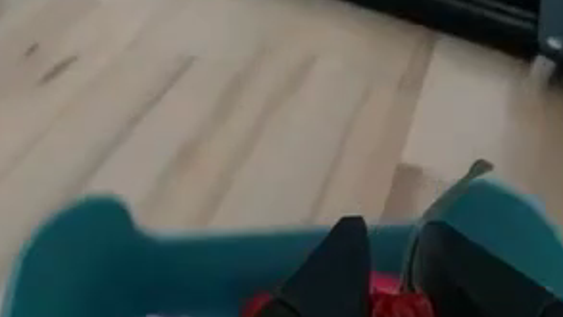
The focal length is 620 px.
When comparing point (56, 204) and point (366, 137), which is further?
point (366, 137)

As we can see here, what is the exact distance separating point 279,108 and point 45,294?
15.7 centimetres

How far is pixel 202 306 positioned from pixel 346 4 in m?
0.229

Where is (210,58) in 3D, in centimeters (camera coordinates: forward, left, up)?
(31.7, 3.5, 5.0)

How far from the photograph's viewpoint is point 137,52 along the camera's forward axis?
0.311m

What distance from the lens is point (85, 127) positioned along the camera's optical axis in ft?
0.895

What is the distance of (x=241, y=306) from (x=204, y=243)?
0.024 m

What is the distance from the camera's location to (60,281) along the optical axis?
0.167 meters

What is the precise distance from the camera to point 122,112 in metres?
0.282

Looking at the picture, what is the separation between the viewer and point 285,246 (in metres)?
0.197

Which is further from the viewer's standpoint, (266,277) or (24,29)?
(24,29)

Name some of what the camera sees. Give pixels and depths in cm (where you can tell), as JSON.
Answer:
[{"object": "tub", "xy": [79, 275], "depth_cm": 17.2}, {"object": "thin stem", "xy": [458, 185]}]

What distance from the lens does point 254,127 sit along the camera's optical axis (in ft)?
0.938

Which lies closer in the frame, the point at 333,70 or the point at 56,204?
the point at 56,204

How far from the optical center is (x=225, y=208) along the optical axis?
0.252 metres

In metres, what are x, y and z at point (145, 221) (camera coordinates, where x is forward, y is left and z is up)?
(0.242, 0.051, -0.024)

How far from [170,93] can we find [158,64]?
22mm

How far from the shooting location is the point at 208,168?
26.5 cm
